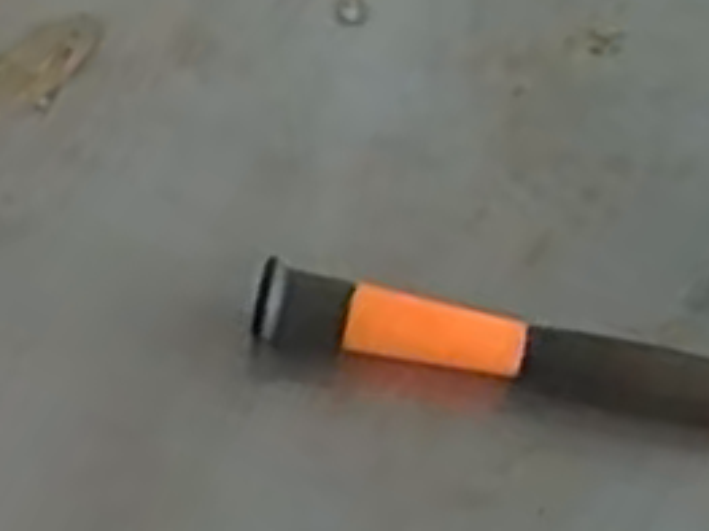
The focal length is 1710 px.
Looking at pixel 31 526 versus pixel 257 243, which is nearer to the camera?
pixel 31 526

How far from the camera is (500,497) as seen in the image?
30.4 centimetres

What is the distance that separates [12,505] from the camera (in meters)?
0.292

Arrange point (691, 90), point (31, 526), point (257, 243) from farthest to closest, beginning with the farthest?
point (691, 90) > point (257, 243) > point (31, 526)

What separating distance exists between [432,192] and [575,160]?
3.0 cm

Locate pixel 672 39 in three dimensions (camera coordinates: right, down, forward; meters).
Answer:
(0.069, -0.049, 0.372)

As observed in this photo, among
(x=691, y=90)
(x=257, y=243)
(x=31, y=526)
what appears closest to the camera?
(x=31, y=526)

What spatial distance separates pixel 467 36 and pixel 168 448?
0.378 ft

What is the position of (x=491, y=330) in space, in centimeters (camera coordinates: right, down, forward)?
(2.5, 1.2, 31.0)

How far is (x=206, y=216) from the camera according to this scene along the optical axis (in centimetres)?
33.5

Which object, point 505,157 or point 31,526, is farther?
point 505,157

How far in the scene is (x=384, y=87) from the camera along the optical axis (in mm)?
355

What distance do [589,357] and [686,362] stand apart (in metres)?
0.017

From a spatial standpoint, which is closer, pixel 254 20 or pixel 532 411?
pixel 532 411

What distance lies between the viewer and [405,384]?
31.5cm

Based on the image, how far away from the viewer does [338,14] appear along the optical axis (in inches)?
14.42

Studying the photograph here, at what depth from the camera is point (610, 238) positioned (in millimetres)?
336

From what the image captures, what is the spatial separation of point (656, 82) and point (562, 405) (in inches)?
3.36

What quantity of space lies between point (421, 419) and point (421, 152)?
0.203ft

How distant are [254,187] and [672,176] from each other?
0.085 meters

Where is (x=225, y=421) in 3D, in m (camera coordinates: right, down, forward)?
(-0.023, 0.028, 0.308)

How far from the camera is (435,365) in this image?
0.312 meters

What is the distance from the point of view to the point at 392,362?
1.031 feet
